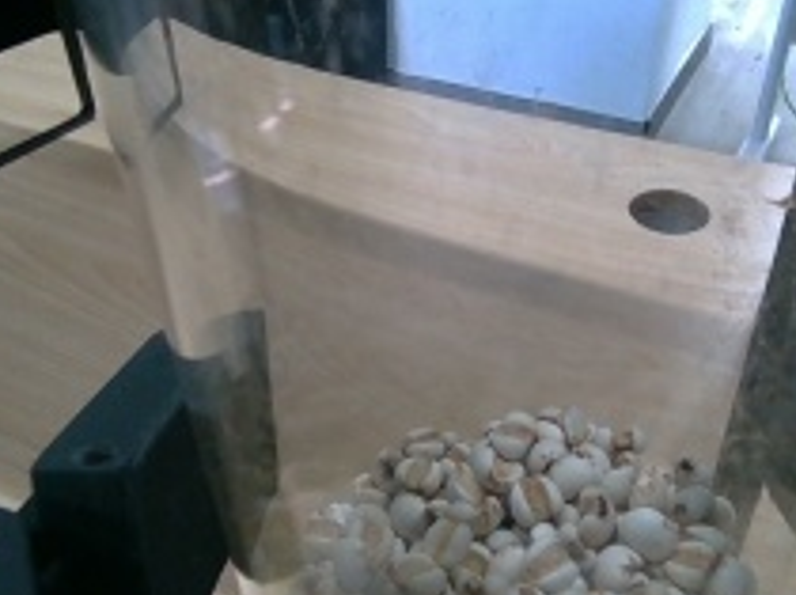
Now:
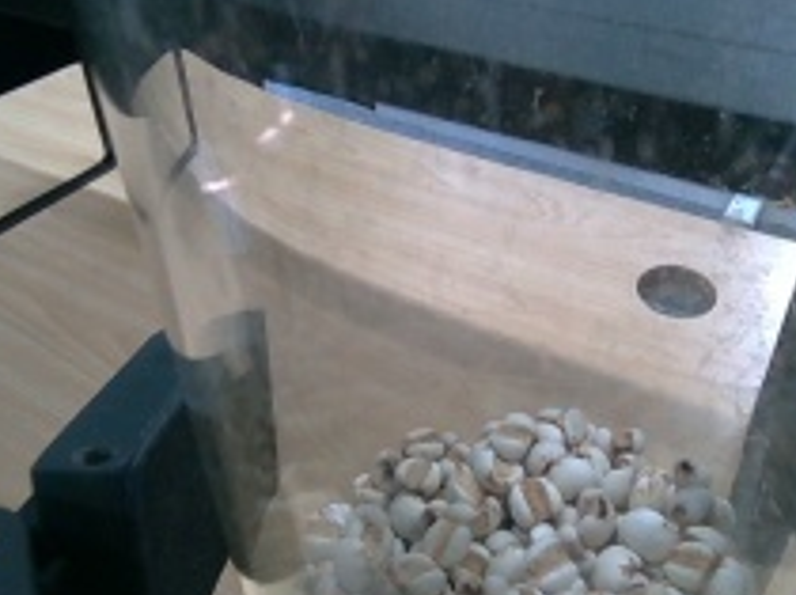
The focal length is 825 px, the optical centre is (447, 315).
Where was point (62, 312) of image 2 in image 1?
[39, 247]
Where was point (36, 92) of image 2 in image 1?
[13, 58]
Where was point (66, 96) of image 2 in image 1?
[44, 60]
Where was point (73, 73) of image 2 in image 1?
[53, 40]
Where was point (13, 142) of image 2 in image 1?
out of view
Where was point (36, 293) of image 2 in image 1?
[11, 231]
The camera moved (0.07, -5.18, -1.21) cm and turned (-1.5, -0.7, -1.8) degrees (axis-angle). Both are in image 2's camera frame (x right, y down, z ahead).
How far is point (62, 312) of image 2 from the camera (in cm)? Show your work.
Same point in image 1: (39, 247)
Lens distortion: small
Without the rotation = (39, 247) rotated by (1.5, 0.7, 1.8) degrees = (53, 213)
Disparity in y = 213 - 312 = -99 px
Pixels from centre = 213 - 315 = -102 px
Depth = (focal length · move down - pixels from centre · move ahead) / disparity = (825 · (-5.18) - (-102) · (-1.21)) / (-99) = (-4273.5 - 123.42) / (-99) = -4396.92 / (-99) = 44.4 cm
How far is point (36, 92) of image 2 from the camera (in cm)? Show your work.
Same point in image 1: (13, 58)
Lens distortion: small
Without the rotation = (13, 58) rotated by (1.5, 0.7, 1.8) degrees = (31, 22)
Disparity in y = 22 - 92 = -70 px
Pixels from centre = 22 - 315 = -293 px
Depth = (focal length · move down - pixels from centre · move ahead) / disparity = (825 · (-5.18) - (-293) · (-1.21)) / (-70) = (-4273.5 - 354.53) / (-70) = -4628.03 / (-70) = 66.1 cm
